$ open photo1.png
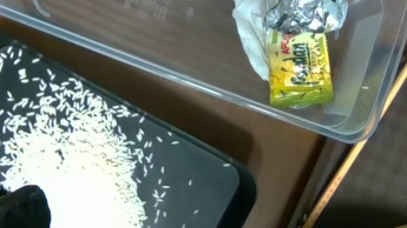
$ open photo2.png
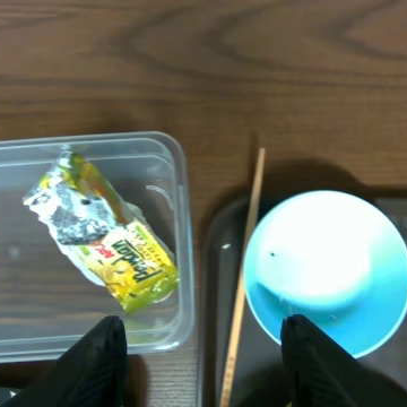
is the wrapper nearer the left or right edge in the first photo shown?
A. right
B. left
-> A. right
